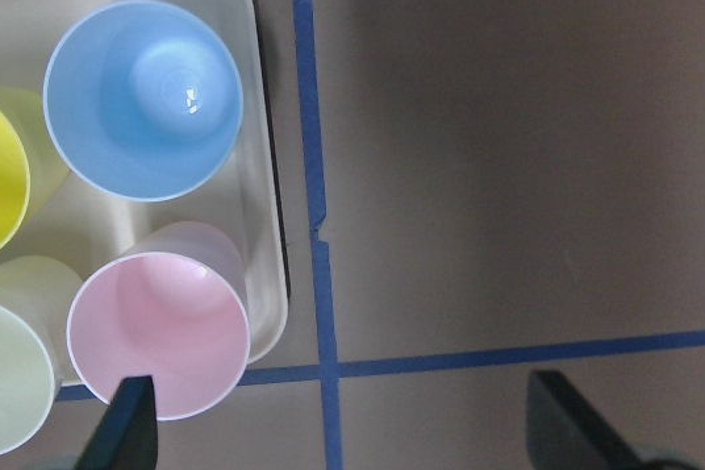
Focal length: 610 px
What left-right shift would put the TCP in line with the pale pink IKEA cup located at column 159, row 313, in cm?
8.6 centimetres left to line up with the pale pink IKEA cup located at column 159, row 313.
